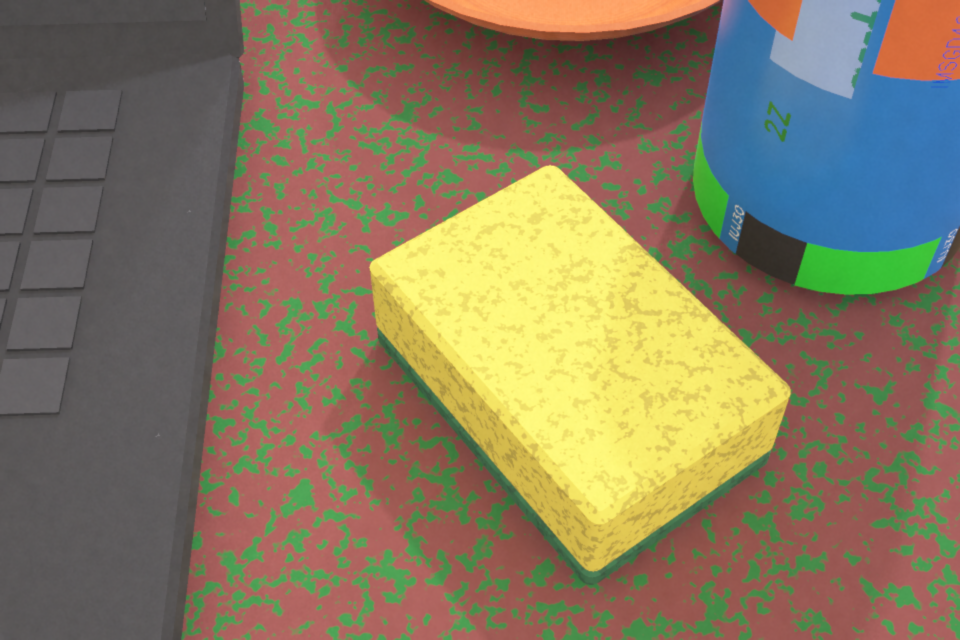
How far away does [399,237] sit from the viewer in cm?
35.4

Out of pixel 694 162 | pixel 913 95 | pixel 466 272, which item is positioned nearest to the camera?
pixel 913 95

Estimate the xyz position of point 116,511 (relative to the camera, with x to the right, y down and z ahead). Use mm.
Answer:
(-82, 43, 290)

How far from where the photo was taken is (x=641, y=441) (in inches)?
10.88

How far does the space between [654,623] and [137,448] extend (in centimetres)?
12.6

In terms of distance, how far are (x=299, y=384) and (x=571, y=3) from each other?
0.529 ft

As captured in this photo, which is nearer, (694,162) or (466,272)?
(466,272)

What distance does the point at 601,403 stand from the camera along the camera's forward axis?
28.2 cm

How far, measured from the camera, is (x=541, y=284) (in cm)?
30.3

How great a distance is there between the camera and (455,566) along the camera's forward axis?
0.965 ft

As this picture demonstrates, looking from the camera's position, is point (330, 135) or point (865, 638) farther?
point (330, 135)

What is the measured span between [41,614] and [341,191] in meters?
0.14

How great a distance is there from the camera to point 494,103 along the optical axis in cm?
38.6

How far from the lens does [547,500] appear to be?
0.928 feet

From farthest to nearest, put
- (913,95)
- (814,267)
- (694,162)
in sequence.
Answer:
(694,162) > (814,267) > (913,95)

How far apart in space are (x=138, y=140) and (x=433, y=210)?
0.09 meters

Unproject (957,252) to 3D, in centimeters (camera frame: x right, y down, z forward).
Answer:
(13.0, -1.8, 34.9)

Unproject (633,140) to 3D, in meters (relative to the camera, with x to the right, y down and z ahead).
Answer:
(0.045, -0.053, 0.376)

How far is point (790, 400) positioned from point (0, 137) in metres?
0.23

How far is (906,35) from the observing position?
10.45 inches

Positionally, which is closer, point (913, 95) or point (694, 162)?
point (913, 95)

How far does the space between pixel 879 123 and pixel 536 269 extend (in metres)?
0.08

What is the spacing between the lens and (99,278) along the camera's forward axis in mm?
330
